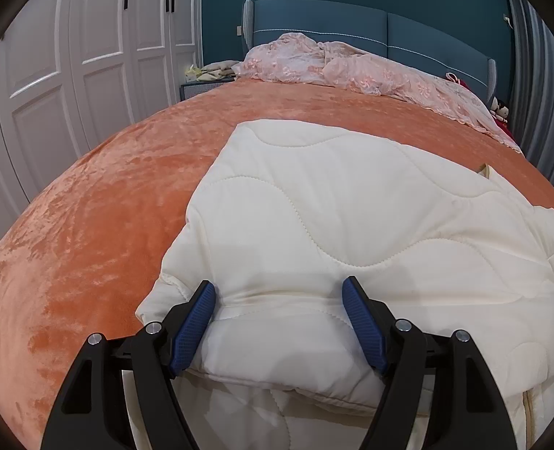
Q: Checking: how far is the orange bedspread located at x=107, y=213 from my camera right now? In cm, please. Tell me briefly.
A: That's 17.0 centimetres.
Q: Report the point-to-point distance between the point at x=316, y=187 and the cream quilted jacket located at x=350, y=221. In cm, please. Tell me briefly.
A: It comes to 3.0 centimetres.
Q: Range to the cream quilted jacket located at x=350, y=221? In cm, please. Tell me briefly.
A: 12.7 centimetres.
